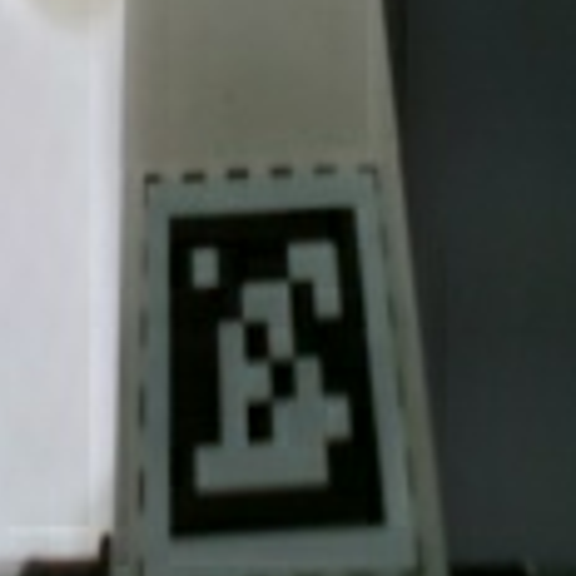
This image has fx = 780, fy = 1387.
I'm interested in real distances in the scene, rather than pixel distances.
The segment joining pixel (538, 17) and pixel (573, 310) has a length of 6 cm.
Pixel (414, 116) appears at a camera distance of 21 cm.
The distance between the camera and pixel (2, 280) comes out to 19 cm.
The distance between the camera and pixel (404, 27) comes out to 20 cm.
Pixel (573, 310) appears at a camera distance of 25 cm.
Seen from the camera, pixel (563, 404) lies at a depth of 26 cm.
